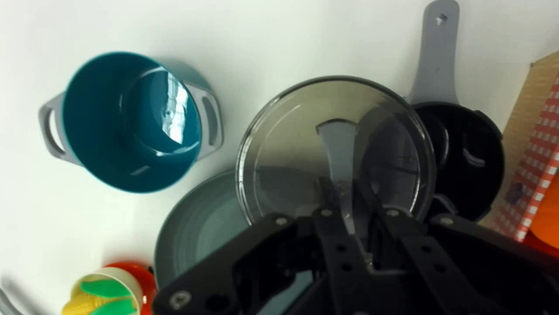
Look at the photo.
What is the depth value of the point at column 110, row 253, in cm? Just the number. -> 39.0
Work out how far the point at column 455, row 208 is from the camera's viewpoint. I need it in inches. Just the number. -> 10.8
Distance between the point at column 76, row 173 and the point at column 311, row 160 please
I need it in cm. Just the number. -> 30.7
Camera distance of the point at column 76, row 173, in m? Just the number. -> 0.364
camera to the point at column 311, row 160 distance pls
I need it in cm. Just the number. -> 18.6
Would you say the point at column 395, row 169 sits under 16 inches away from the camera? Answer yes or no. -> Yes.
